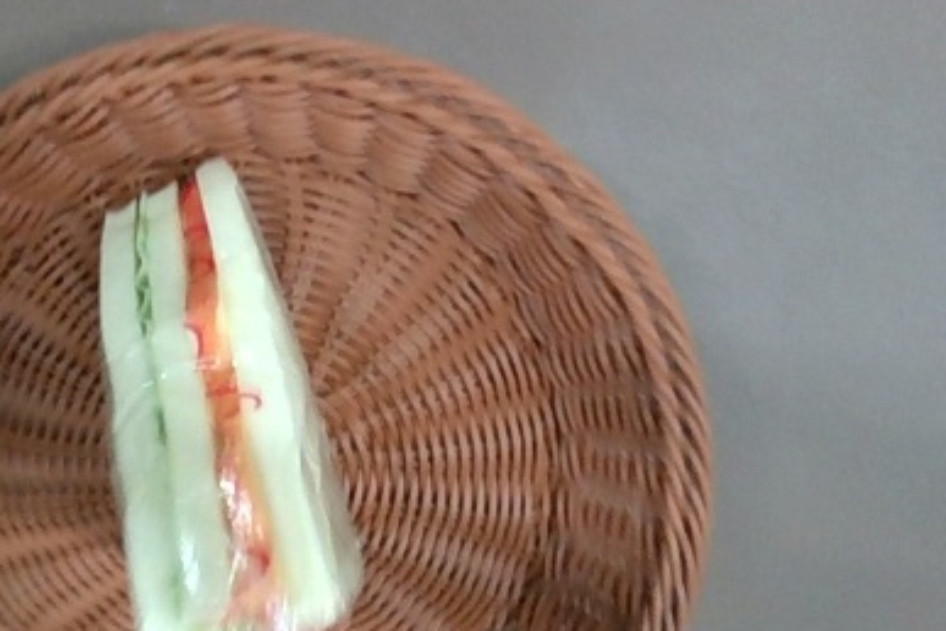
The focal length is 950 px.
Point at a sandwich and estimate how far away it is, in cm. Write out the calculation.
Position in the image: (211, 434)
Edge pixels: (112, 455), (318, 414)
Apparent size = √((318 - 112)² + (455 - 414)²) = 210 px
Physical size ≈ 5.6 cm
Depth = focal length · physical size / apparent size = 950 · 5.6 / 210 = 25.3 cm
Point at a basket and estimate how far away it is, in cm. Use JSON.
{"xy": [526, 336], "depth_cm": 33.3}
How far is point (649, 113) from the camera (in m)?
0.339
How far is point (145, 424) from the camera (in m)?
0.251
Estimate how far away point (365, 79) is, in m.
0.275
